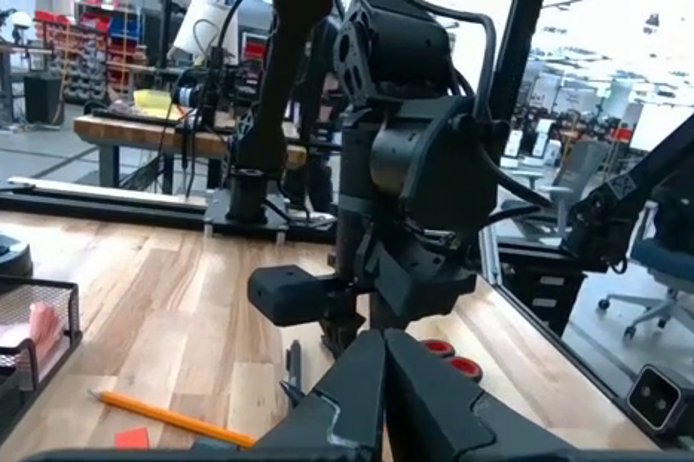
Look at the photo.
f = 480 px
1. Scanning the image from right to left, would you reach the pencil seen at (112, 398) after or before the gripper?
After.
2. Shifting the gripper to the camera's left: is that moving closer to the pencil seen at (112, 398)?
Yes.
